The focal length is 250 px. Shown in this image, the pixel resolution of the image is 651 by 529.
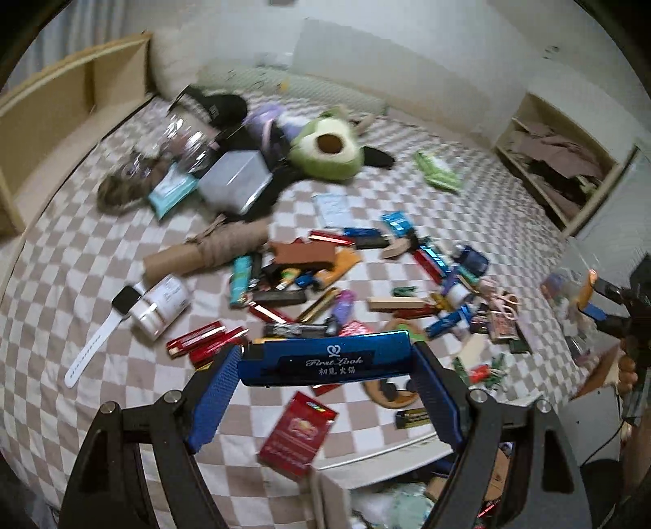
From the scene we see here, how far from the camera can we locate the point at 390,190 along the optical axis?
0.603m

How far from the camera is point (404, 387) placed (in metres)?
0.299

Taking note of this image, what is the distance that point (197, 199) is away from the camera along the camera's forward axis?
420 millimetres

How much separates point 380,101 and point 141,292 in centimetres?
123.8

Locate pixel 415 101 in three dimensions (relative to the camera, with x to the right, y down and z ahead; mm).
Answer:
(502, -967, 1040)

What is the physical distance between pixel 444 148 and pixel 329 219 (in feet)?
2.932

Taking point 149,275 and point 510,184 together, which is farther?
point 510,184

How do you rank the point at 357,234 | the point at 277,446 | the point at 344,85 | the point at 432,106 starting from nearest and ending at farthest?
the point at 277,446
the point at 357,234
the point at 344,85
the point at 432,106

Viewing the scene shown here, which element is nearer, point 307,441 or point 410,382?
point 307,441

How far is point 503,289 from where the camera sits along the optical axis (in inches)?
20.15

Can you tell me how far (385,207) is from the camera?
0.552 m

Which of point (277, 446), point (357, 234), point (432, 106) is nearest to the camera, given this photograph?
point (277, 446)

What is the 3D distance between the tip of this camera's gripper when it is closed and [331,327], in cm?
20.9

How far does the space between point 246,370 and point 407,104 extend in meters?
1.456

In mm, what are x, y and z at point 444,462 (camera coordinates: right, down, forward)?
(150, 227, 220)

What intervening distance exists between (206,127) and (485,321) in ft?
2.398

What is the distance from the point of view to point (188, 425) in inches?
2.29

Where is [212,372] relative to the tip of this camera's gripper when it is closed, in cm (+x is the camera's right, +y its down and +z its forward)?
(-4.2, 0.1, -4.6)

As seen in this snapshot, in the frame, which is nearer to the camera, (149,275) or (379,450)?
(379,450)

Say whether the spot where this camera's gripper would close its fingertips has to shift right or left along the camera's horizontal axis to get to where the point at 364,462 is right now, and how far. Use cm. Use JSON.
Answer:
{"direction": "right", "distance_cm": 4.0}

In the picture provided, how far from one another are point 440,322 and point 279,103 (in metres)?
0.923

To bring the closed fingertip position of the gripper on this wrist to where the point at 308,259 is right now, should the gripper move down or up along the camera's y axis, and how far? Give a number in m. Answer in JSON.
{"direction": "up", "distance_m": 0.065}

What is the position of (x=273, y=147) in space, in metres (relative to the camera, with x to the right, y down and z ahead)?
(-0.106, -0.283, 0.478)

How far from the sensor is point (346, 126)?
1.715ft

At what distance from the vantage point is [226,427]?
228 millimetres

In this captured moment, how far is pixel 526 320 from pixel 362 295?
45.4 cm

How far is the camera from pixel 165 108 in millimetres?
572
